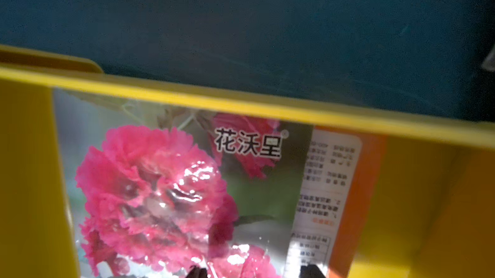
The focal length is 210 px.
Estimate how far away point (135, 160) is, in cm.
9.7
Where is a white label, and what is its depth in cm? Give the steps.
Pixel: (323, 220)
Opposite edges: (290, 242), (331, 253)
Apparent span = √((331 - 290)² + (253 - 242)²) = 42 px
True span ≈ 1.9 cm
Distance from the camera = focal length × true span / apparent span = 210 × 1.9 / 42 = 9.5 cm
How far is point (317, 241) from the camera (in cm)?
9.7
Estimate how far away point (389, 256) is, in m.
0.099
